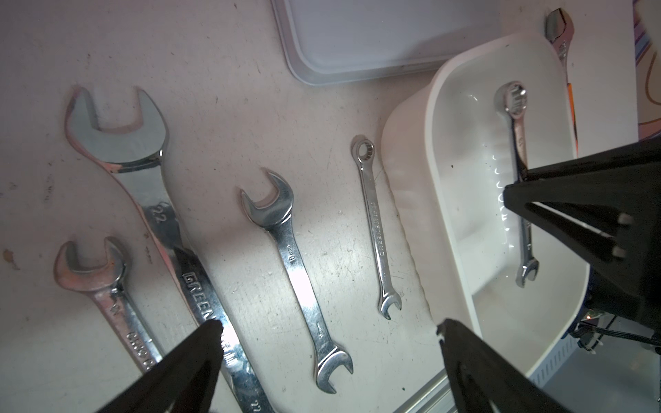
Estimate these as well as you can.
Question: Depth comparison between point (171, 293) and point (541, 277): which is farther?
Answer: Point (541, 277)

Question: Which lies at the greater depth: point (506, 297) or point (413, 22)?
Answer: Point (506, 297)

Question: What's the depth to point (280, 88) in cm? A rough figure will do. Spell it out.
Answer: Sixteen centimetres

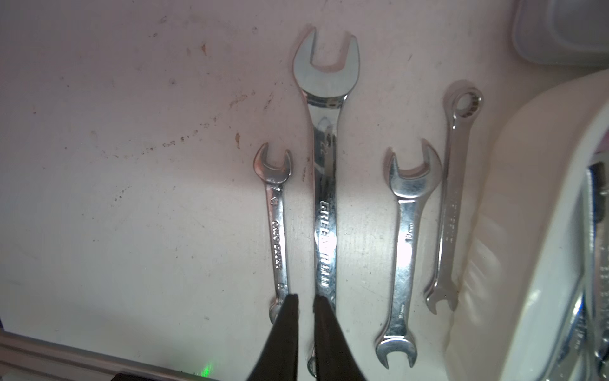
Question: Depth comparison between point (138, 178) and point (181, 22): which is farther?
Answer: Point (138, 178)

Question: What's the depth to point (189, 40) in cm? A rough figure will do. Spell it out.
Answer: Sixteen centimetres

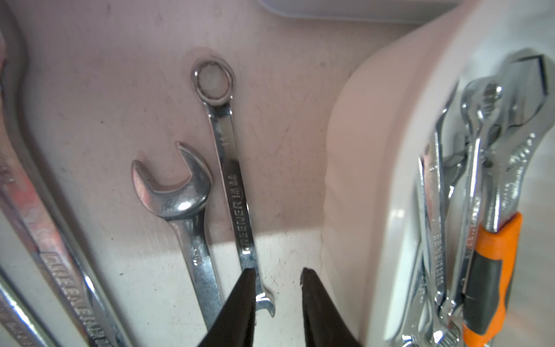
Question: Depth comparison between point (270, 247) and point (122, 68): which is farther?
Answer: Point (270, 247)

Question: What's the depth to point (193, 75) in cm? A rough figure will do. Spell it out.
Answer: Eight centimetres

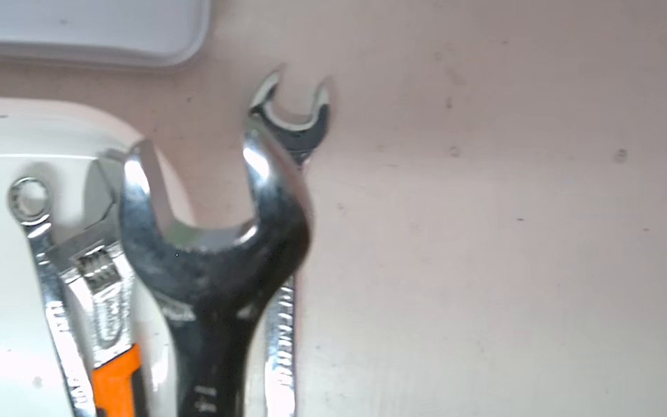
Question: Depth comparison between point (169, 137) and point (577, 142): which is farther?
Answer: Point (577, 142)

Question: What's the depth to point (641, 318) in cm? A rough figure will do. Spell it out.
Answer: Twenty-eight centimetres

